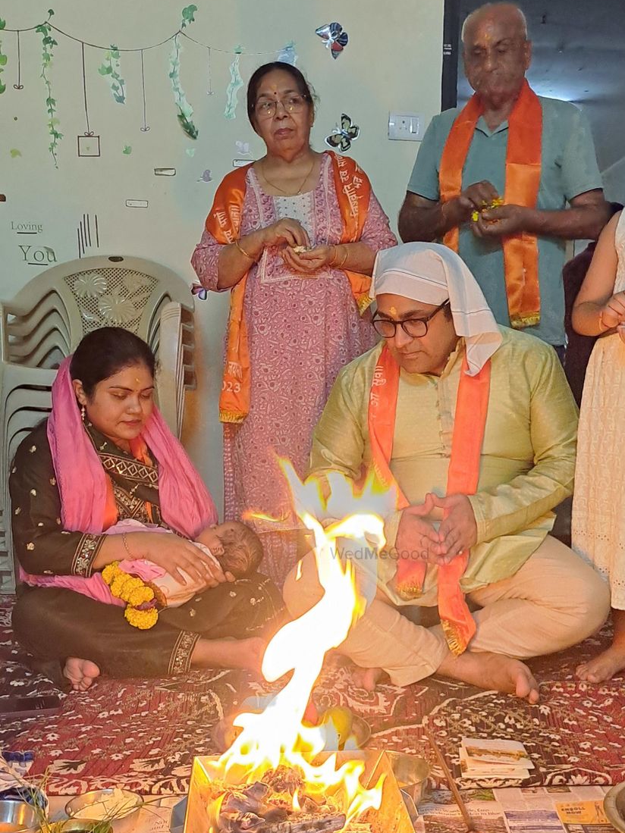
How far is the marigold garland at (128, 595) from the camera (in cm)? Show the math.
Opposite edges: (113, 563), (152, 628)
True size ≈ 23.8 cm
Size in the image = √((152 - 113)² + (628 - 563)²) = 76 px
Focal length ≈ 960 px
Distance from the camera = focal length × true size / size in the image = 960 × 23.8 / 76 = 300.6 cm
